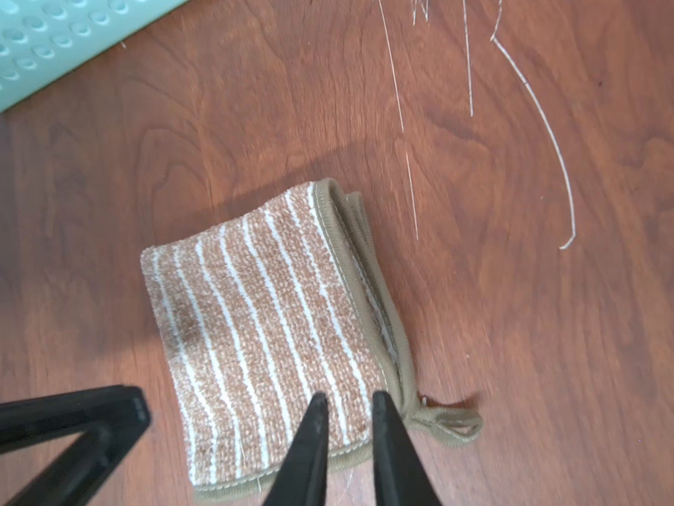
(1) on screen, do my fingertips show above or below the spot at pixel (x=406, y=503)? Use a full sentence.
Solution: In the photo, the fingertips are above the spot at pixel (x=406, y=503).
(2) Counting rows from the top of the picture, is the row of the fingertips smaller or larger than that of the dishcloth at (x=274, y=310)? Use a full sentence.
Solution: The row number is larger for the fingertips.
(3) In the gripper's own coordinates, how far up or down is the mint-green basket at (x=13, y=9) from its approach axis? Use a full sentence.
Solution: The up/down offset of the mint-green basket at (x=13, y=9) from the tool axis, in the gripper frame, is 10.9 cm up.
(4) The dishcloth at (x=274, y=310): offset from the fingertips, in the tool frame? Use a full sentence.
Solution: Measured from the fingertips in the gripper's frame, the dishcloth at (x=274, y=310) lies 4.7 cm left, 3.1 cm down and 8.0 cm forward.
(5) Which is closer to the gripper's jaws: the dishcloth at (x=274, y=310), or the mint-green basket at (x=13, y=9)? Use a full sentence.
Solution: Given the dishcloth and the mint-green basket, the closer one to the gripper is the dishcloth.
